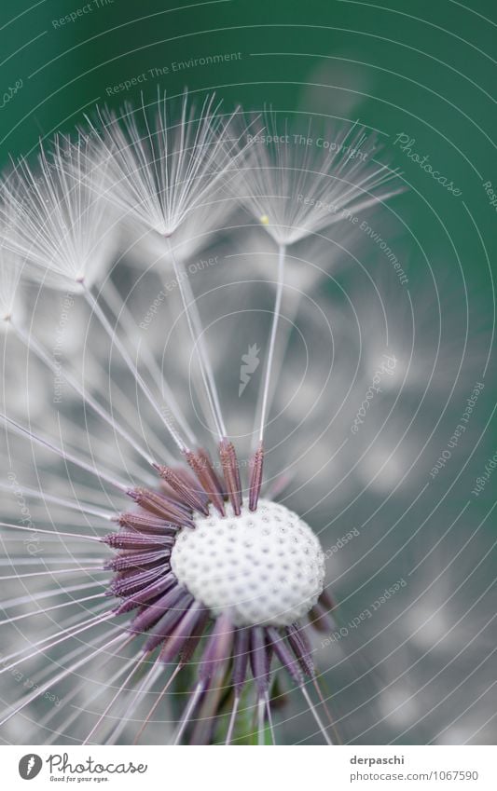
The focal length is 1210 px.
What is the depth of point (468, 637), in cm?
6.5
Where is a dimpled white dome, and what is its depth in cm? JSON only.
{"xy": [251, 565], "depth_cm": 5.8}
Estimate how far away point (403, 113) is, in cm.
6.4
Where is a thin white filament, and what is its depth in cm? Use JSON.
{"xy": [272, 335], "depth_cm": 6.6}
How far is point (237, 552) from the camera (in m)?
0.058
